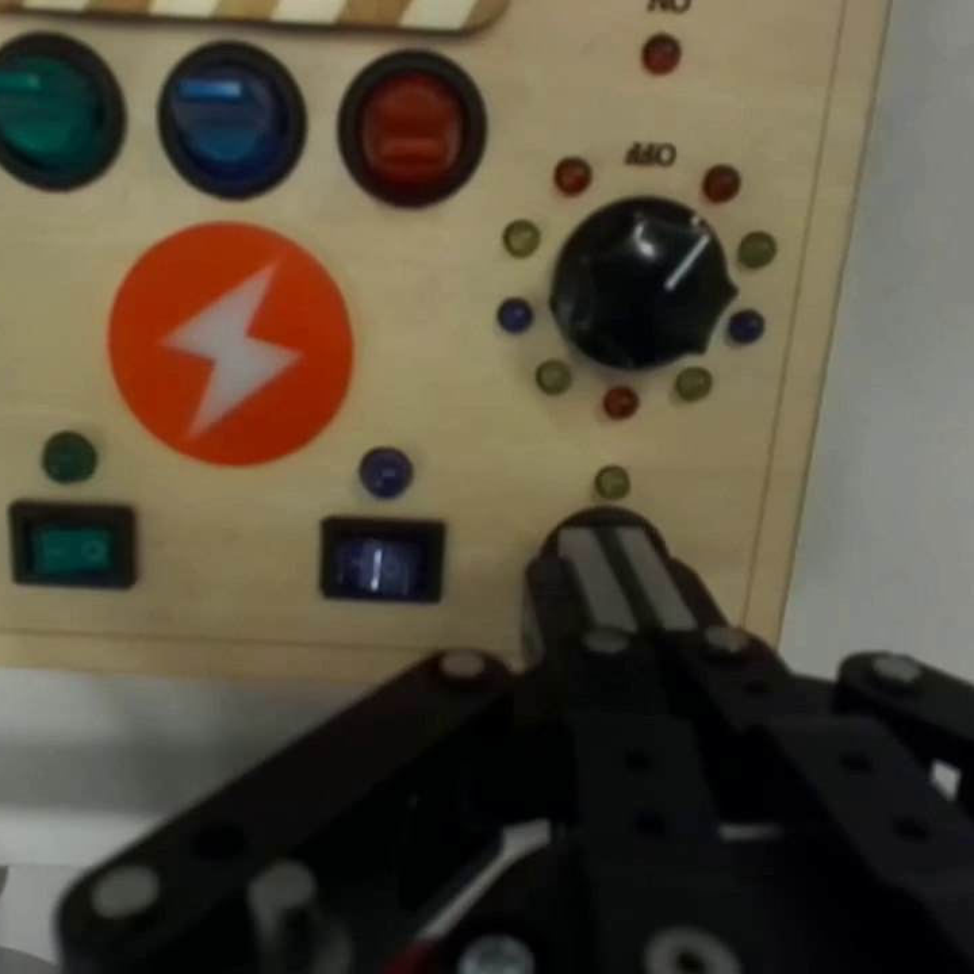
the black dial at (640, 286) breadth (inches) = 1.0
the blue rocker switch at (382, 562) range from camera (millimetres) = 167
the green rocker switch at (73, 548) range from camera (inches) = 6.6
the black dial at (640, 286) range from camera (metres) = 0.142
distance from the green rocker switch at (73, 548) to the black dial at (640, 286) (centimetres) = 10.2
